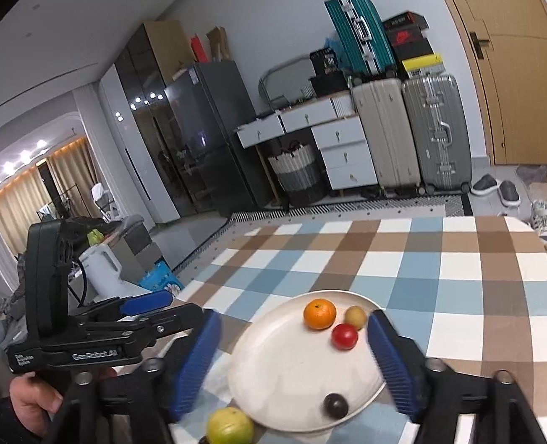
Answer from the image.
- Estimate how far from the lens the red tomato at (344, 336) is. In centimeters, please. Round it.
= 26
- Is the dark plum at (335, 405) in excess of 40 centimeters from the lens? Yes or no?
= no
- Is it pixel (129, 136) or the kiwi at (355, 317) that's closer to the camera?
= kiwi at (355, 317)
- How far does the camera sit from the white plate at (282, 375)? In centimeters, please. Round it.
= 26
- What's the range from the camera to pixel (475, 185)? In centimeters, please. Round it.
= 123
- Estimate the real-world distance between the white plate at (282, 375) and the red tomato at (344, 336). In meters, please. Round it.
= 0.09
